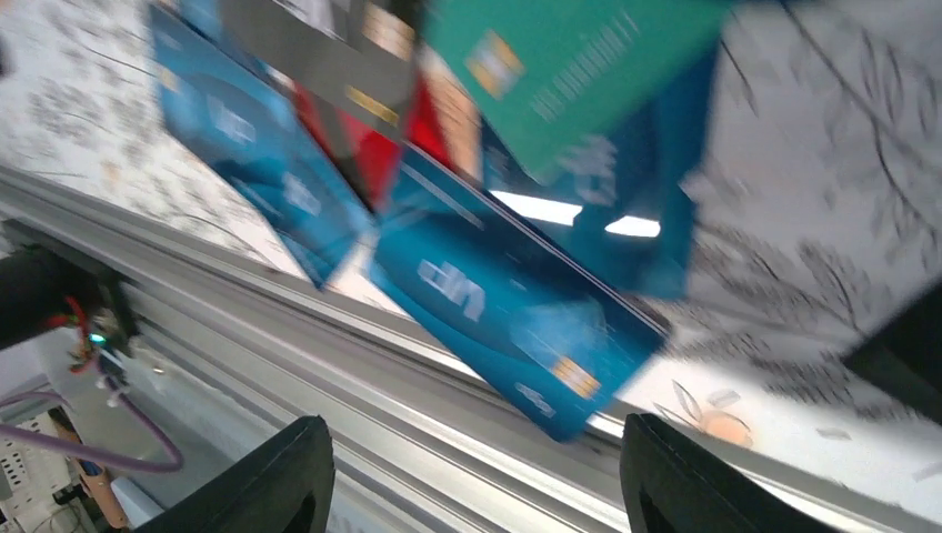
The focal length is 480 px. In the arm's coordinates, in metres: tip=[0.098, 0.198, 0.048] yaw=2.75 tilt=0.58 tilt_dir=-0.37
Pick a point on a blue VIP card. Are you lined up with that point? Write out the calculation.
Blue VIP card: pixel (554, 339)
Where the gripper would land: (572, 339)
Error right in the picture ≈ -0.005 m
Error up in the picture ≈ -0.002 m
Picture right, in the arm's axes = (cos(yaw), sin(yaw)) = (cos(2.75), sin(2.75)) = (-0.924, 0.382)
Picture up, in the arm's axes = (-sin(yaw), cos(yaw)) = (-0.382, -0.924)
Move = error right × picture right + error up × picture up = -0.005 × (-0.924, 0.382) + (-0.002) × (-0.382, -0.924) = (0.005, 0.000) m
Target = tip + move = (0.098, 0.198) + (0.005, 0.000) = (0.103, 0.198) m
Distance to move = √(0.005² + 0.000²) = 0.005 m
Lined up (within 0.02 m)? 0.005 < 0.02, so yes
